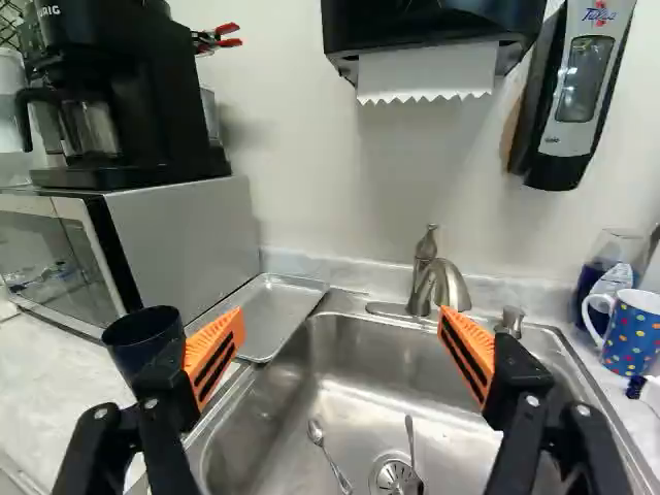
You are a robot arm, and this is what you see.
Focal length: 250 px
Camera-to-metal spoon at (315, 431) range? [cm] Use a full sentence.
From the lens, the metal spoon at (315, 431) is about 55.0 centimetres away.
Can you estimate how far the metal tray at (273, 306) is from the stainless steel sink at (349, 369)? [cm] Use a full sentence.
The estimated distance from the metal tray at (273, 306) to the stainless steel sink at (349, 369) is 26.0 centimetres.
